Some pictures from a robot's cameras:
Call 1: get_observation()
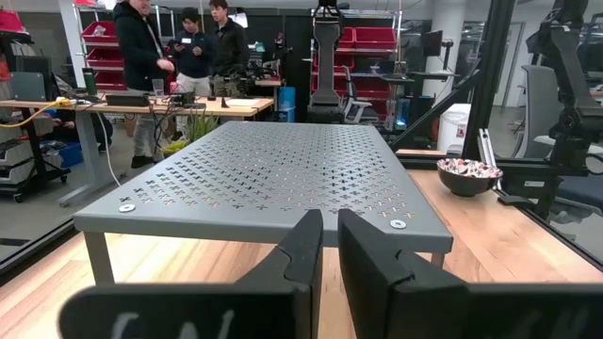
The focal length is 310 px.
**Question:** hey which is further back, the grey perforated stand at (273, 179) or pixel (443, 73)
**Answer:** pixel (443, 73)

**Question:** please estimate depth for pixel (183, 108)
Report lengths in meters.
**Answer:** roughly 2.039 m

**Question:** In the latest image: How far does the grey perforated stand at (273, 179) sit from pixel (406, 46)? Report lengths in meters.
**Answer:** roughly 4.770 m

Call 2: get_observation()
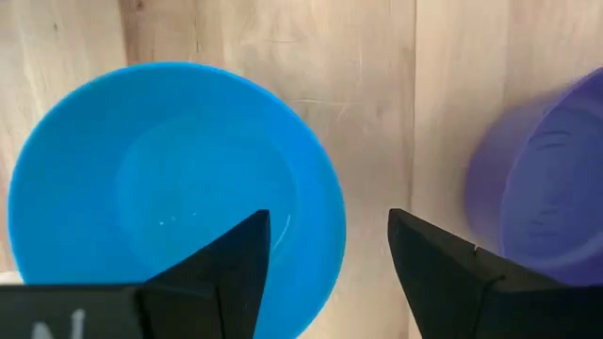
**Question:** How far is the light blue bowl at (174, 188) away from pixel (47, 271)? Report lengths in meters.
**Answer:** roughly 0.057 m

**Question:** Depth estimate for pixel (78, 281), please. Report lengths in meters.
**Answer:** roughly 0.128 m

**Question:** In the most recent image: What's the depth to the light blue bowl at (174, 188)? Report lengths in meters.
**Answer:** roughly 0.149 m

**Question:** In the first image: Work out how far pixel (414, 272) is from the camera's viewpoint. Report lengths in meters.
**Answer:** roughly 0.063 m

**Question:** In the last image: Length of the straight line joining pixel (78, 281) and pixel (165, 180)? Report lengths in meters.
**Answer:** roughly 0.055 m

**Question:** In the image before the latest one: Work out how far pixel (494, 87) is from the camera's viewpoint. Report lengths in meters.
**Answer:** roughly 0.677 m

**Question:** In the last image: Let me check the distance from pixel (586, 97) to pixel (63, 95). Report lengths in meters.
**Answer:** roughly 0.253 m

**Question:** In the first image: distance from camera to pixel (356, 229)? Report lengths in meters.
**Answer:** roughly 0.088 m

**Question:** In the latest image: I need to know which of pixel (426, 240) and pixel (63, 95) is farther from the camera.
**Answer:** pixel (63, 95)

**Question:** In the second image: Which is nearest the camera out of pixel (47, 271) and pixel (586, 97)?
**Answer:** pixel (47, 271)

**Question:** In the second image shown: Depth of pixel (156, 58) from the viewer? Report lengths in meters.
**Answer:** roughly 0.144 m

